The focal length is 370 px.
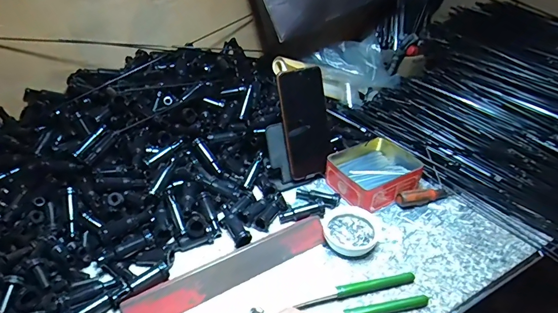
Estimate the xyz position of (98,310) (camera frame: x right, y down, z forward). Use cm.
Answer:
(-20.3, 17.3, 41.7)

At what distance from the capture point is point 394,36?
0.827m

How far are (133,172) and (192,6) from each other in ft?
1.177

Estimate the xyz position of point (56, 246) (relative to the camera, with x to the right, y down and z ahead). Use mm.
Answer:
(-268, 109, 447)

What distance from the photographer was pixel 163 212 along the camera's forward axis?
0.508 m

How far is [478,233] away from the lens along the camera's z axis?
516 millimetres

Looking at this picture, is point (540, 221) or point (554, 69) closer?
point (540, 221)

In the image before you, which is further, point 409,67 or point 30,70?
point 409,67

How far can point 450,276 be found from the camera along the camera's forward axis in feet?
1.506

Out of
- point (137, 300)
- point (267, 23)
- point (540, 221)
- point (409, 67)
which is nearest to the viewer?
point (137, 300)

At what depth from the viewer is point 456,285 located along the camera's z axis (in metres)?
0.449

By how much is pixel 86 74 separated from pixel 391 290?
1.910 feet

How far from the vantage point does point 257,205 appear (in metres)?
0.544

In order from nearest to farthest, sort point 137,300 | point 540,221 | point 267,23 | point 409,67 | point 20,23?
point 137,300 → point 540,221 → point 20,23 → point 267,23 → point 409,67

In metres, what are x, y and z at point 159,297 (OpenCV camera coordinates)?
(-0.134, 0.159, 0.417)

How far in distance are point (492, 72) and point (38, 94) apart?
798 millimetres

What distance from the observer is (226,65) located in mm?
665

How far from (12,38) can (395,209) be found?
655 mm

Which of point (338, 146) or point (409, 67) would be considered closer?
point (338, 146)

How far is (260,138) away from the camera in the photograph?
0.598m

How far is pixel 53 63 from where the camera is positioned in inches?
24.72

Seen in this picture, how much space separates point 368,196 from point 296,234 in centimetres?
12.2

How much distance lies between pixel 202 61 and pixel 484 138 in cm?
49.8
